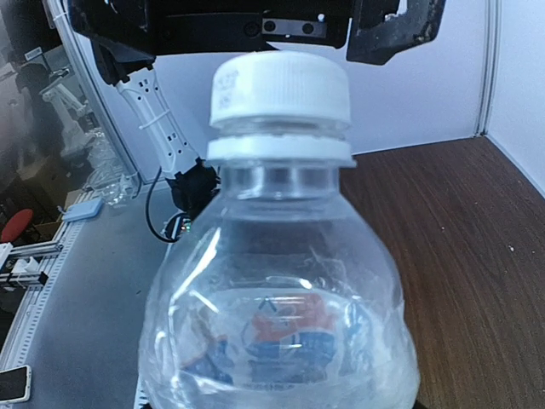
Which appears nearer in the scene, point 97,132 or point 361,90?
point 361,90

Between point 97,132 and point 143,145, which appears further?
point 97,132

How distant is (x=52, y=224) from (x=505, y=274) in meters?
1.874

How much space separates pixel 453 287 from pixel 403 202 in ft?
0.677

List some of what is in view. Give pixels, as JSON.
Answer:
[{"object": "bottle", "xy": [281, 290]}]

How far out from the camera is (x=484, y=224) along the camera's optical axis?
1.464ft

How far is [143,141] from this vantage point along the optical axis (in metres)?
0.692

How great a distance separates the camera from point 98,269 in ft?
1.828

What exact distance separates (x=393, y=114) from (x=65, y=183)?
112.50 inches

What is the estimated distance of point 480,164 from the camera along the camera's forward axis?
1.863ft

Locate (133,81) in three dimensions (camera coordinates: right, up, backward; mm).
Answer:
(-223, 189, -385)

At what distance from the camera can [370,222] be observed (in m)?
0.517

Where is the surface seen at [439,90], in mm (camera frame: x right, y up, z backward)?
(416, 286, -620)

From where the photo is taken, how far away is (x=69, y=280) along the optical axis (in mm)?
545

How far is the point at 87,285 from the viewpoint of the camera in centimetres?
52.8

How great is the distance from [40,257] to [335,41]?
903 mm

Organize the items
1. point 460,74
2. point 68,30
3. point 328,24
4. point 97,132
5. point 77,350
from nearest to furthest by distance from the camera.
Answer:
point 328,24
point 77,350
point 68,30
point 460,74
point 97,132

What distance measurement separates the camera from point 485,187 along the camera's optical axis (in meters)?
0.512
